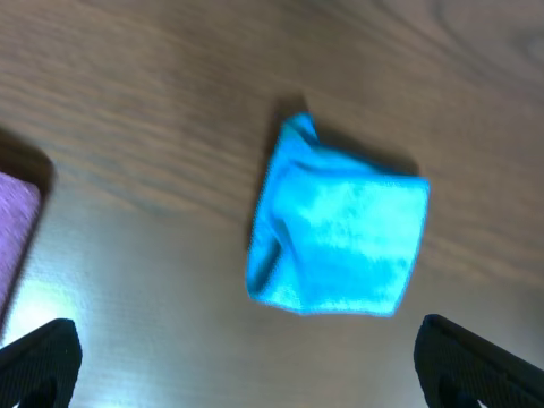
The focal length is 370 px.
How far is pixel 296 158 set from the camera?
27.0 cm

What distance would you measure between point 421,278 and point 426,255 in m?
0.02

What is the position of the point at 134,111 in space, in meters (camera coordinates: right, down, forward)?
(-0.107, -0.071, 0.276)

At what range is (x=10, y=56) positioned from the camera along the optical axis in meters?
0.24

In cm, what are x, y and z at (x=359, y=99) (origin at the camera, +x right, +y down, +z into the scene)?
(7.8, -9.4, 33.8)

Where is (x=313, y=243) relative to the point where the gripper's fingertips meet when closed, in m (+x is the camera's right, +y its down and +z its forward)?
(0.041, -0.003, 0.205)

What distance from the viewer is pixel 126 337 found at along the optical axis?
0.943 feet

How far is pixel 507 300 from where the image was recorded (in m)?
0.42

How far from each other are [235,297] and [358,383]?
0.16 m

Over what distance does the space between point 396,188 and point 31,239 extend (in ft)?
0.93

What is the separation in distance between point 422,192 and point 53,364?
0.30 metres

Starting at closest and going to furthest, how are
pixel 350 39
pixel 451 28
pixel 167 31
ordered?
pixel 167 31, pixel 350 39, pixel 451 28

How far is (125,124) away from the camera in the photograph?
27.4 cm

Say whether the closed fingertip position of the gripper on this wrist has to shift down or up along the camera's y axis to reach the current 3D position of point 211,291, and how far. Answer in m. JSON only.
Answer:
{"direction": "down", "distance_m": 0.040}

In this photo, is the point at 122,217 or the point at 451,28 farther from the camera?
the point at 451,28

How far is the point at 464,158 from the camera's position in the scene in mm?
382

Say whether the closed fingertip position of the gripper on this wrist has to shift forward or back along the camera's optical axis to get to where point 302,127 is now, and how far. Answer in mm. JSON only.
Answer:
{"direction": "forward", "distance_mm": 188}

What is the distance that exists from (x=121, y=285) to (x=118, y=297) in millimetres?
10

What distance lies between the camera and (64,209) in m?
0.26

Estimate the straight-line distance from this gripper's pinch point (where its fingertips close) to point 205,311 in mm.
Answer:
225

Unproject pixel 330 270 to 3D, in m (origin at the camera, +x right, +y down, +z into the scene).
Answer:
(0.047, 0.055, 0.308)

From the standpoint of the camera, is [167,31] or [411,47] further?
[411,47]

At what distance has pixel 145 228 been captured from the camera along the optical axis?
286mm

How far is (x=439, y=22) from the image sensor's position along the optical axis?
14.17 inches

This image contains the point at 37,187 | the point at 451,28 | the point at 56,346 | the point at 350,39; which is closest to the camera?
the point at 56,346

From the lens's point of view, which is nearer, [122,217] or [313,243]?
[122,217]

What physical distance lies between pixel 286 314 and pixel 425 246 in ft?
0.51
